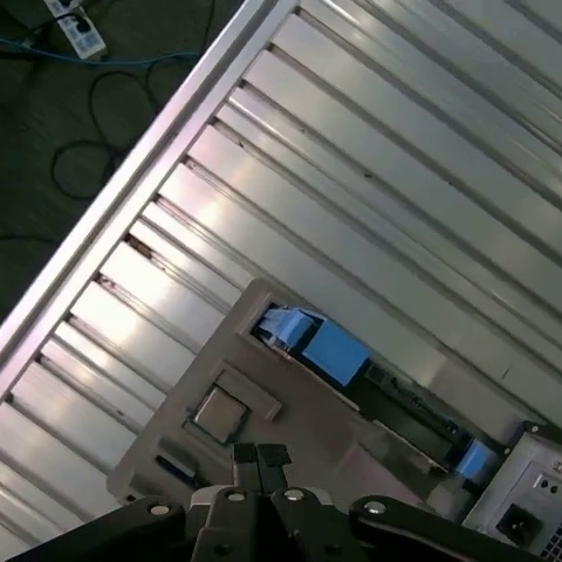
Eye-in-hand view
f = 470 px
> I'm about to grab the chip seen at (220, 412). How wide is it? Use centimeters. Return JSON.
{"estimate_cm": 3.3}
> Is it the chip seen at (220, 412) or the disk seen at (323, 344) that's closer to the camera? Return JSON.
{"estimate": "disk"}
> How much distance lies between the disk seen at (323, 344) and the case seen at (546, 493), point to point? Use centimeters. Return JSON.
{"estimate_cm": 25.6}
